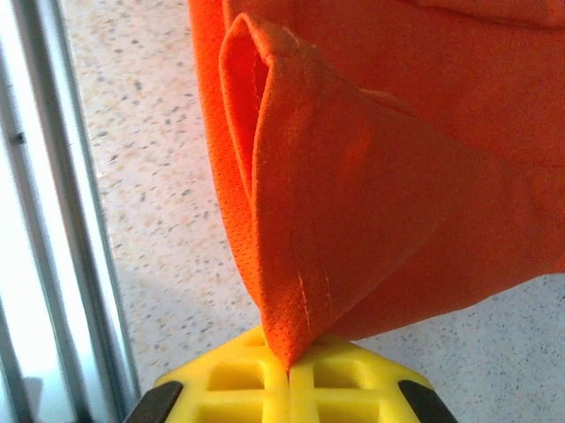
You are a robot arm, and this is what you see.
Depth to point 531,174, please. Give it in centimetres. 23.5 centimetres
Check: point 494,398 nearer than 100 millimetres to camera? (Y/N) N
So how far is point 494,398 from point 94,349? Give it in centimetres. 30.0 centimetres
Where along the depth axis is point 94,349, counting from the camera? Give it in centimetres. 20.4 centimetres
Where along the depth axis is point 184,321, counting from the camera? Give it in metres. 0.212 metres
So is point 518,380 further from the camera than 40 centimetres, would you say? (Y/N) N
